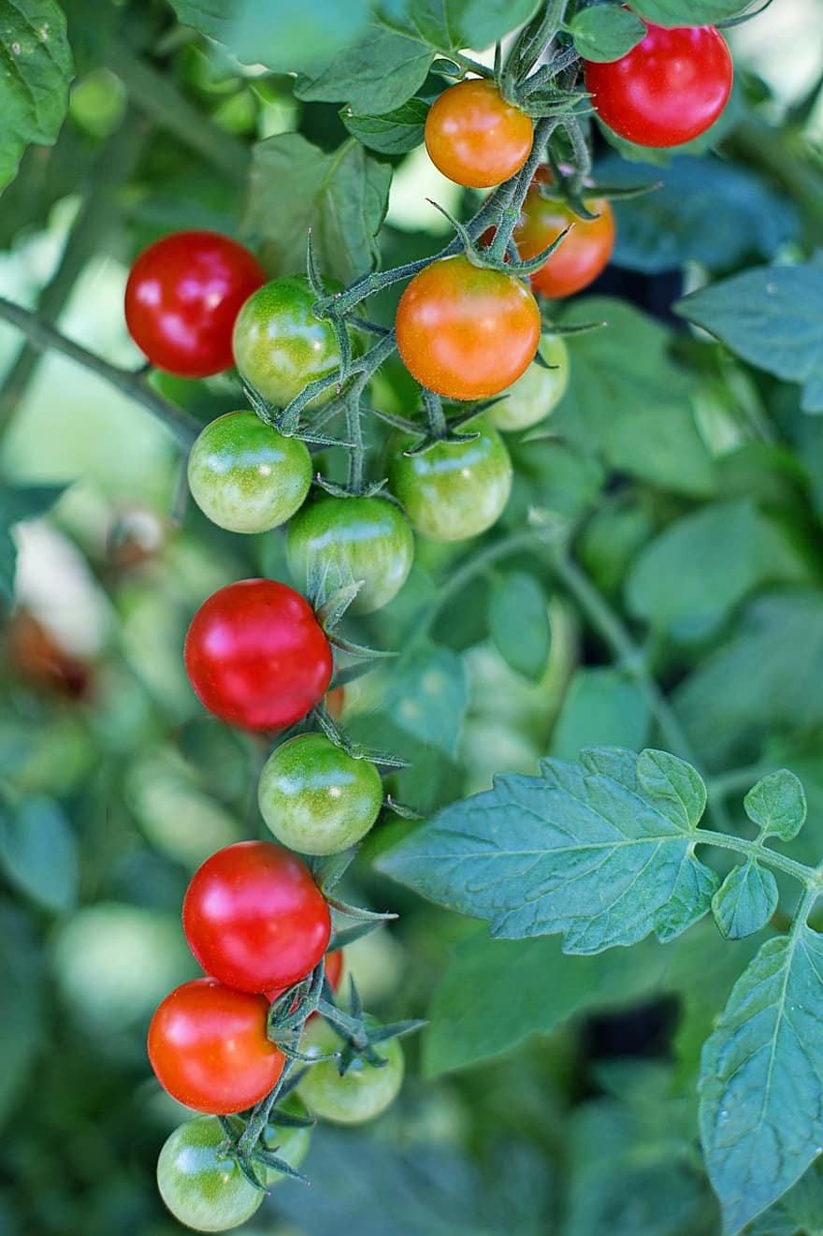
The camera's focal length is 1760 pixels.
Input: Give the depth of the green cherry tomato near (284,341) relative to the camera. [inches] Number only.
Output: 13.3
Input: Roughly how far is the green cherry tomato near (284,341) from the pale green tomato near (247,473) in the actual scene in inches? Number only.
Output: 1.1
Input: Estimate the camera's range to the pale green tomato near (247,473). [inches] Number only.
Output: 12.9
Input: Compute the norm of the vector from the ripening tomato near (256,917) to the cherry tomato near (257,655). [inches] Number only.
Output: 1.9
